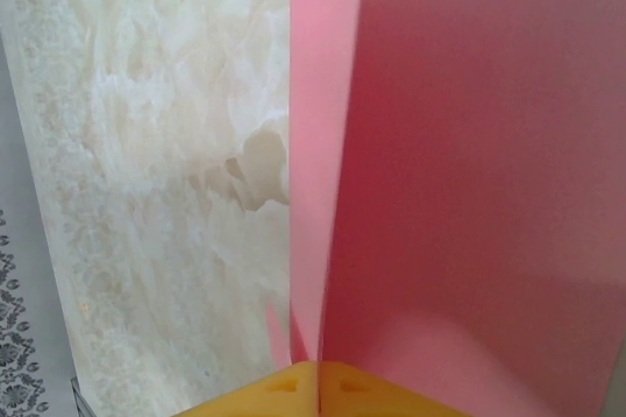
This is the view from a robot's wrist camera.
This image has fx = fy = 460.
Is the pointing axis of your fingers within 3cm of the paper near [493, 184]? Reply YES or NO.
NO
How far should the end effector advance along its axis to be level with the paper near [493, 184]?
It's 1.5cm.
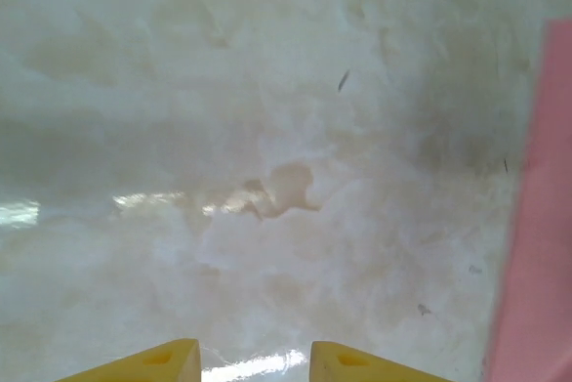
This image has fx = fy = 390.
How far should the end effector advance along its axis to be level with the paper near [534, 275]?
It's 17.9cm.
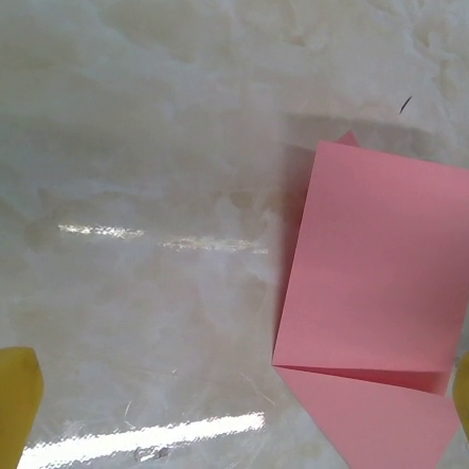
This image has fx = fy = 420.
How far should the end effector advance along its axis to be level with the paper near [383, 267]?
It's 8.3cm.
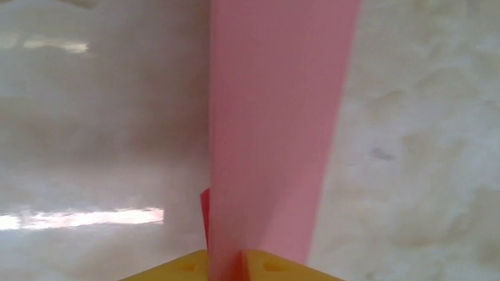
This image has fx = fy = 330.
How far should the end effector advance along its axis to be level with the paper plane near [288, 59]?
It's 6.7cm.
